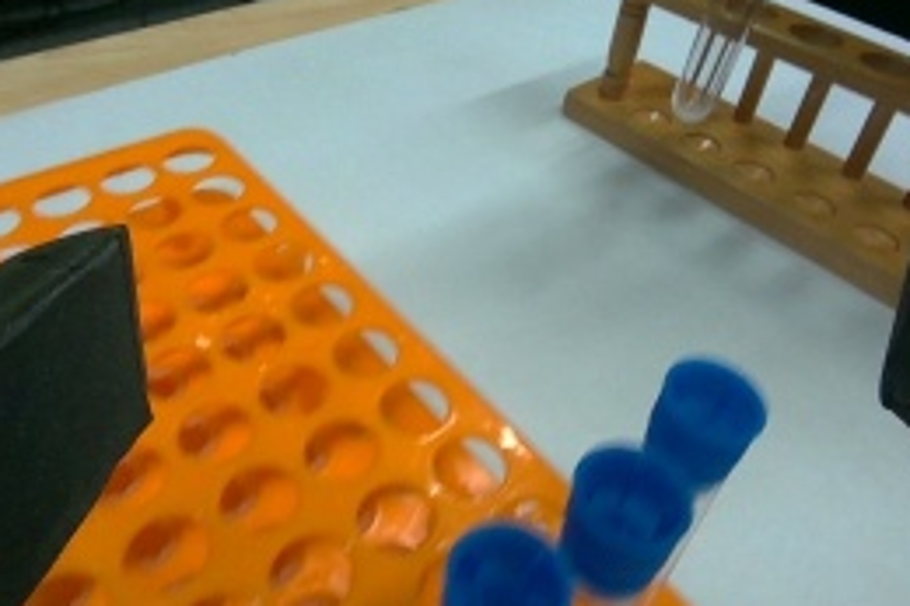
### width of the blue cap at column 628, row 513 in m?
0.015 m.

